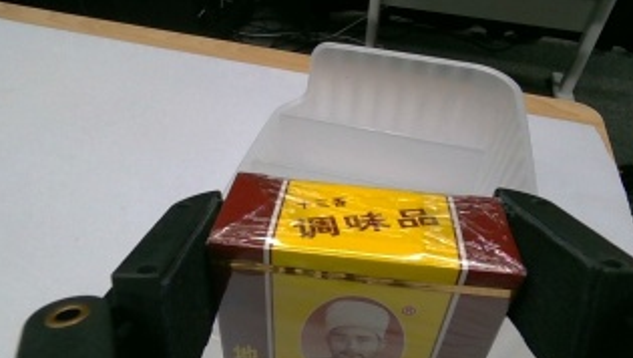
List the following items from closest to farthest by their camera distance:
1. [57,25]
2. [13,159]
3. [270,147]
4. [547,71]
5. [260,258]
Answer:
[260,258], [270,147], [13,159], [57,25], [547,71]

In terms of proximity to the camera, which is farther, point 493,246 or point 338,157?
point 338,157

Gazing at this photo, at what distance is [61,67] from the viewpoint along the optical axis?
1.386 feet

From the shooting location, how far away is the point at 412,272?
77 millimetres

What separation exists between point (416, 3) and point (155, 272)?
178.4cm

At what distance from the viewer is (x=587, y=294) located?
0.214 feet

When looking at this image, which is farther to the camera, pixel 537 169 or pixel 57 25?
pixel 57 25

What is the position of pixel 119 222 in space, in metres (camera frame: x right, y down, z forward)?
(-0.129, 0.028, 0.285)

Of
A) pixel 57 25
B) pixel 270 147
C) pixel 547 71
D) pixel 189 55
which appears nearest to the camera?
pixel 270 147

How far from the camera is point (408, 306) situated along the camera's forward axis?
0.08 meters

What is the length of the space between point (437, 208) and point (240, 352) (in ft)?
0.17

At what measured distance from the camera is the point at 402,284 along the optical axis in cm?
7.8

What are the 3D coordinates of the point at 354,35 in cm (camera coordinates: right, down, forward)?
(17.6, -66.0, 202.2)

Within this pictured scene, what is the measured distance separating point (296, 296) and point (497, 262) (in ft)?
0.12

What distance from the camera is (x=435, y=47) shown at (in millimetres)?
2021

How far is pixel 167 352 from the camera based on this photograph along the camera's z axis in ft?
0.21

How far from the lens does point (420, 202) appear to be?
0.293 feet

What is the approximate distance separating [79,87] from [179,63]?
0.09 m

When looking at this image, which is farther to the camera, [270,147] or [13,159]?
[13,159]

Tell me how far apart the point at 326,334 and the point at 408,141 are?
0.19 m

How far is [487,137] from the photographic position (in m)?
0.27

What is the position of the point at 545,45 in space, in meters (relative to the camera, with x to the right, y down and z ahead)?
(1.099, -0.641, 2.089)
